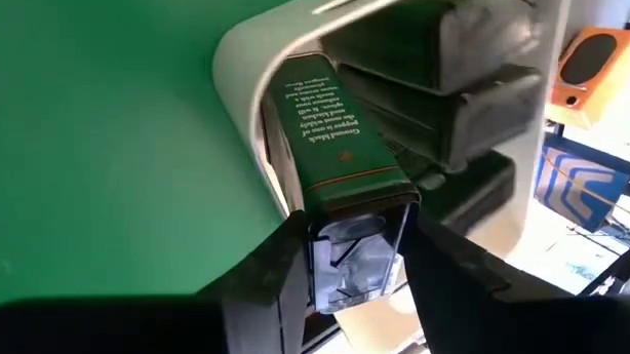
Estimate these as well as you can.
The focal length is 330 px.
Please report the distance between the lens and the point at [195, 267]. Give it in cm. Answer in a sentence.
From the viewpoint of this photo, the point at [195, 267] is 20 centimetres away.

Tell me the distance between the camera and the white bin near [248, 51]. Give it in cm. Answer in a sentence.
The camera is separated from the white bin near [248, 51] by 13 centimetres.

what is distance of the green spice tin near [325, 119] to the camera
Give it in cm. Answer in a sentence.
The camera's distance to the green spice tin near [325, 119] comes out to 11 centimetres.

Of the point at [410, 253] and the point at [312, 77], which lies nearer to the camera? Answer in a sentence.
When the point at [410, 253] and the point at [312, 77] are compared by distance to the camera, the closer is the point at [410, 253].

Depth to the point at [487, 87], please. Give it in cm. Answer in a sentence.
The point at [487, 87] sits 13 centimetres from the camera.

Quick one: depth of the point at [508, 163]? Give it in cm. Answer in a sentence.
The point at [508, 163] has a depth from the camera of 16 centimetres.

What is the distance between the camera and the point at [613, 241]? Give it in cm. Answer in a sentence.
In this image, the depth of the point at [613, 241] is roughly 237 centimetres.

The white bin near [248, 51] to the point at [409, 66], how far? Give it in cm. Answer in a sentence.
The point at [409, 66] lies at a distance from the white bin near [248, 51] of about 6 centimetres.

